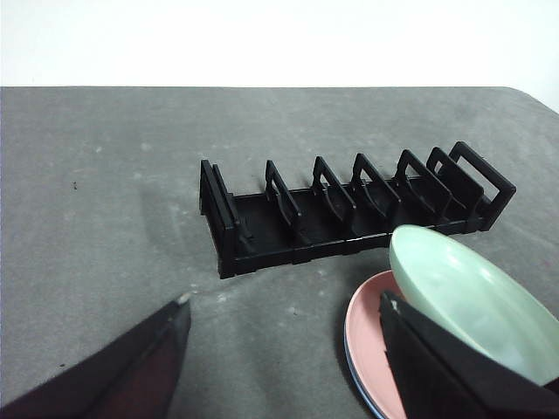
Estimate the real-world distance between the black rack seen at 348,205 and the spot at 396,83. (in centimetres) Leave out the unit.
56.7
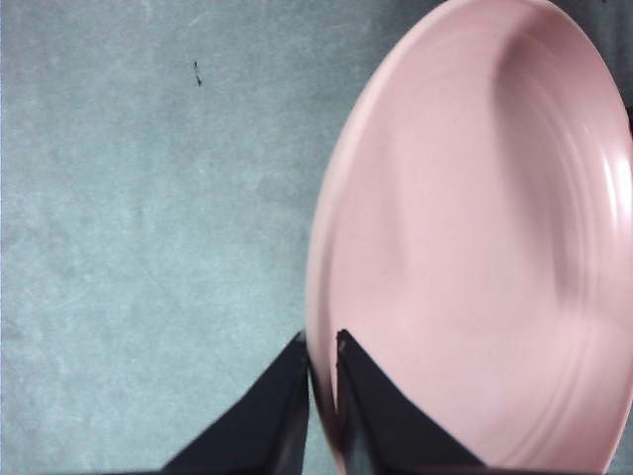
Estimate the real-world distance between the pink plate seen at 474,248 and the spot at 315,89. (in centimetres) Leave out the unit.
14.5
